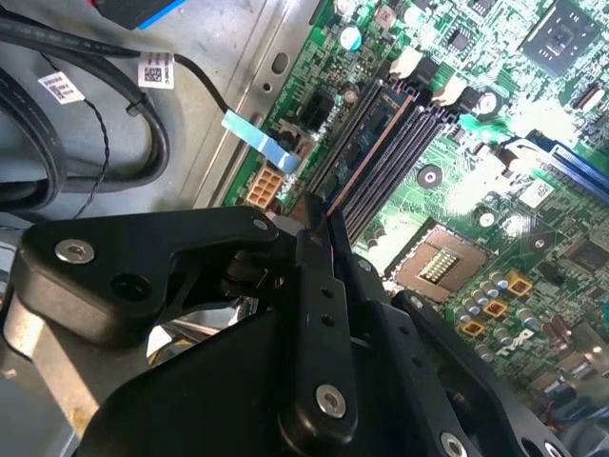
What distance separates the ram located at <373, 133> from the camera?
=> Around 15.9 centimetres
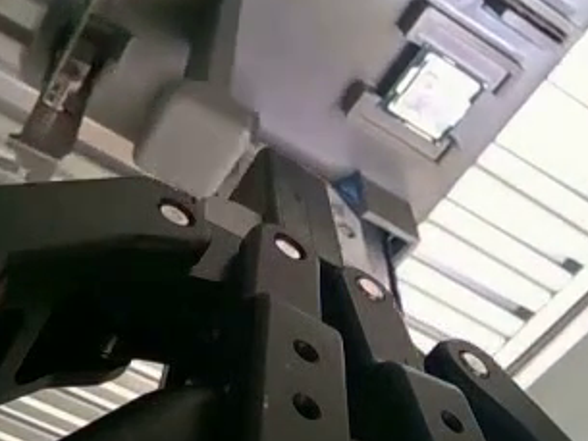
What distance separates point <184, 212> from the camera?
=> Around 11.8 centimetres
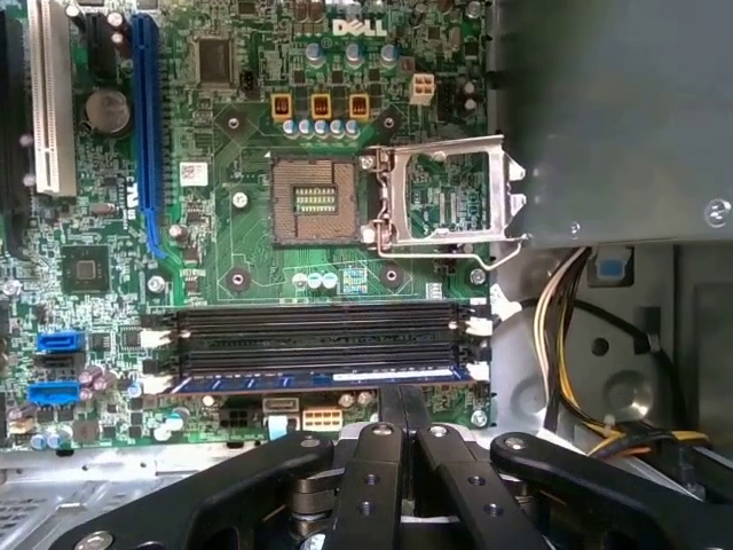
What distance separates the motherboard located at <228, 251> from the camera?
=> Around 21.9 centimetres
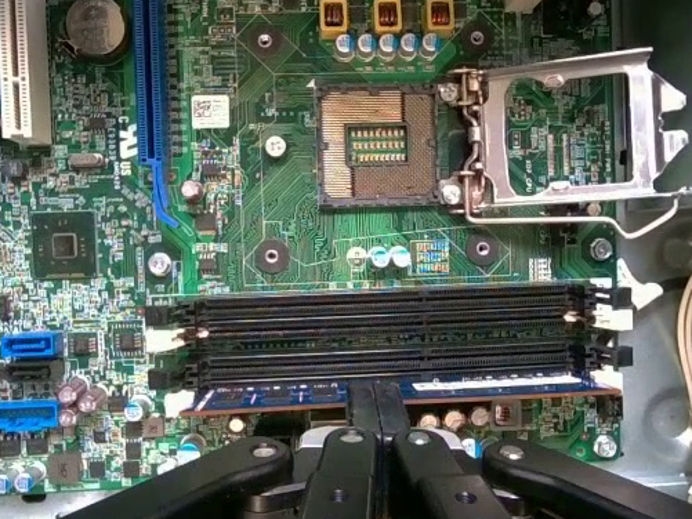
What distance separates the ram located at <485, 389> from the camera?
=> Around 17.6 centimetres
